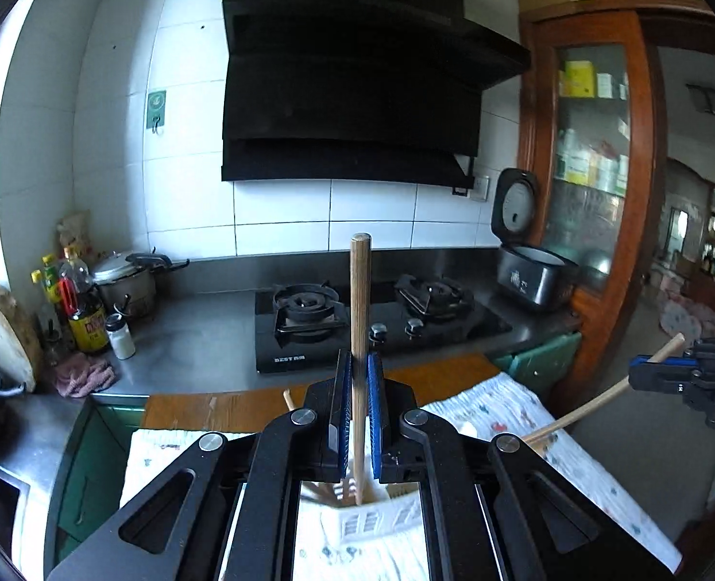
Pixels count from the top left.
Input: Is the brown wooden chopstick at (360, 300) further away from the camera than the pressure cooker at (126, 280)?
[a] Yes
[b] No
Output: [b]
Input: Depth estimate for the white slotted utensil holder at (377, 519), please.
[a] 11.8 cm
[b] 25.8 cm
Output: [b]
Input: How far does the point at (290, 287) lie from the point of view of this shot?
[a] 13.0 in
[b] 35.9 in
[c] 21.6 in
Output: [b]
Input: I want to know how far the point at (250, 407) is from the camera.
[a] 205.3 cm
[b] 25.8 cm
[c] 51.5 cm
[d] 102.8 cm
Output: [c]
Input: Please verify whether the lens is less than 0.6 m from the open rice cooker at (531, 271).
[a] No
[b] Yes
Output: [a]
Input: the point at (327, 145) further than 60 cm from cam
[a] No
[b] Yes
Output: [b]
